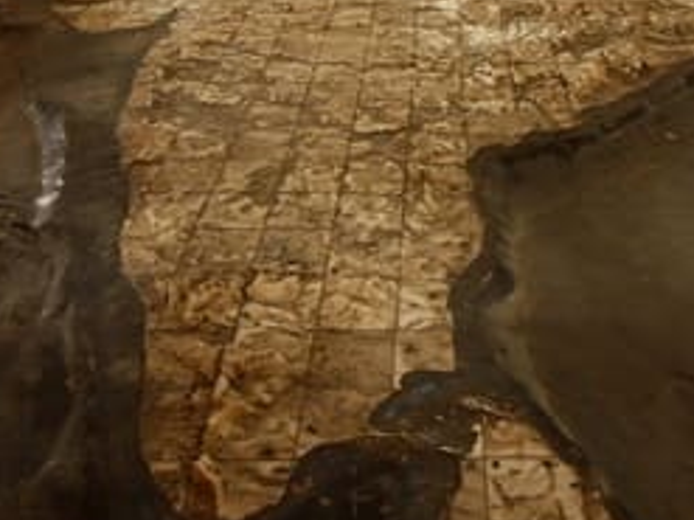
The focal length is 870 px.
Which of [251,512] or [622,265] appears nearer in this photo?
[251,512]

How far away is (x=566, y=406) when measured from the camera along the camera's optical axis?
2967 millimetres

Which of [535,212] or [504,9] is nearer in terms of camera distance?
[535,212]

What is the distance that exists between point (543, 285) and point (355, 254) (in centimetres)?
77

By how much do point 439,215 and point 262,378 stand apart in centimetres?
113

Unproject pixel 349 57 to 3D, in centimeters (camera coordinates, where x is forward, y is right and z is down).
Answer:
(503, 3, -120)

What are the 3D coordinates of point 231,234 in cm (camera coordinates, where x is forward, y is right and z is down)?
(373, -47, -12)

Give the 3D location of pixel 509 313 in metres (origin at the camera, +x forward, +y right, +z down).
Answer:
(3.34, 0.64, 0.20)

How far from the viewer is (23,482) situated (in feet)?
9.26

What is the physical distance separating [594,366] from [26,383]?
1977 millimetres

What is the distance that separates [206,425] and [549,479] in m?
1.10

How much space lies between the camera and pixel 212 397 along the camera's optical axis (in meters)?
3.02

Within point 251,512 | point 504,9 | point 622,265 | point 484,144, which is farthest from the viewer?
point 504,9

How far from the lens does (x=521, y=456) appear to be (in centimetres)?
275

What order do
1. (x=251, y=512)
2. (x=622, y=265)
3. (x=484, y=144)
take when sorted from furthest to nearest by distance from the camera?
(x=484, y=144) → (x=622, y=265) → (x=251, y=512)

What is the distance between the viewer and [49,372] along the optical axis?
10.5 ft

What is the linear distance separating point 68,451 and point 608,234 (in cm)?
227

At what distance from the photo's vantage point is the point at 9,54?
5356mm

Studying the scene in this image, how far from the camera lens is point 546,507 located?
8.52 feet

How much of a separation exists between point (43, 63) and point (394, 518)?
3776 mm

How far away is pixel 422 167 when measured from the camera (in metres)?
4.05

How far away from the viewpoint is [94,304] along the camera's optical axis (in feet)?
11.3

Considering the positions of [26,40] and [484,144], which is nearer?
[484,144]
